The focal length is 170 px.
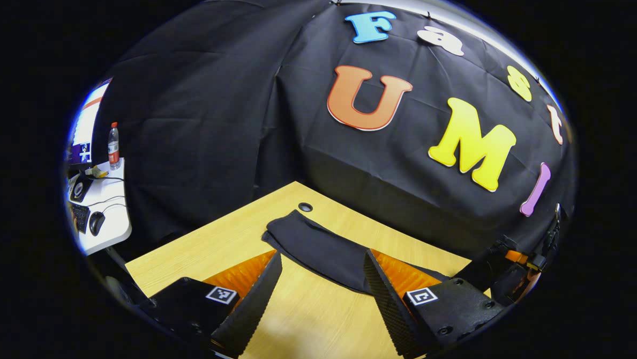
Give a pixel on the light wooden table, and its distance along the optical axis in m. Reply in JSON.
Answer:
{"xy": [226, 241], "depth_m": 0.351}

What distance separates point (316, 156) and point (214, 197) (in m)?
0.580

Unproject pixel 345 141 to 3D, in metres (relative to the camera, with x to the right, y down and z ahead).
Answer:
(0.103, -0.169, 0.646)

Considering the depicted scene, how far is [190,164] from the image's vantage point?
645 mm

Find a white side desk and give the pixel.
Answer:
(107, 206)

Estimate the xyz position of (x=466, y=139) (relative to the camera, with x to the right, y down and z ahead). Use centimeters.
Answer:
(52.5, -17.1, 42.5)

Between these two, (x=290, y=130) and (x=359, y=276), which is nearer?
(x=359, y=276)

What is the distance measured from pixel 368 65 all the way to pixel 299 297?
860 mm

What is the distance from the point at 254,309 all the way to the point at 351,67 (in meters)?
0.789

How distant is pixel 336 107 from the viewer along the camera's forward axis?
0.628m

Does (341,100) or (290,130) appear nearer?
(341,100)

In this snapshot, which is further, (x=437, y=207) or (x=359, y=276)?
(x=437, y=207)

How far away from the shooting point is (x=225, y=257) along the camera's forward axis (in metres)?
0.307

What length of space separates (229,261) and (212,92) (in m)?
0.742

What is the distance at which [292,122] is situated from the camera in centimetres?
72.1

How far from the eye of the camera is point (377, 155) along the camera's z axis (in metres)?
0.604

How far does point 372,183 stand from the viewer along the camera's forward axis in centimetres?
64.1

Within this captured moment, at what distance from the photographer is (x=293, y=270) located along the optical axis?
0.341 meters

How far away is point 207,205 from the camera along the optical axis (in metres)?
0.768

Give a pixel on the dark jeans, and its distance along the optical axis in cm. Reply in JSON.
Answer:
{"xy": [323, 249], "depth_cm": 42.8}
